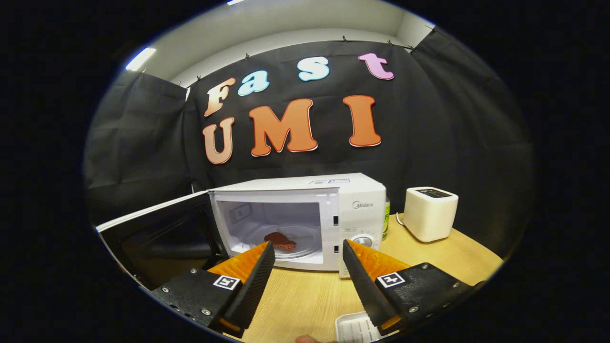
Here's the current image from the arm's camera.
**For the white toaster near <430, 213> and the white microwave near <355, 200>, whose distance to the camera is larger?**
The white toaster is the farther one.

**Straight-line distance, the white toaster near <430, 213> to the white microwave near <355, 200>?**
I get 28.5 cm.

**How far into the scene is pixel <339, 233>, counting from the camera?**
That's 27.2 cm.

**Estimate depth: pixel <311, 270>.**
33.0 cm, roughly.

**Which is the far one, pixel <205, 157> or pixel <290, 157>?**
Pixel <205, 157> is farther.

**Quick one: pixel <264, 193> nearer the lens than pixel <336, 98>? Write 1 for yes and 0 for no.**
1

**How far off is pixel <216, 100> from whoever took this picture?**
Its depth is about 79.9 cm.

